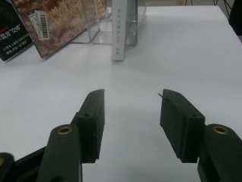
the book stand at pixel (100,32) depth estimate ... 0.31 meters
point (183,131) depth estimate ... 0.07 meters
point (94,19) depth estimate ... 0.29 meters
point (63,133) depth estimate ... 0.07 meters
point (208,85) depth estimate ... 0.20 meters
point (111,141) depth estimate ... 0.16 meters
nearer item, point (119,27) vs point (174,104) ... Point (174,104)
spatial distance point (111,141) to the book stand at pixel (100,32) ... 0.23 meters
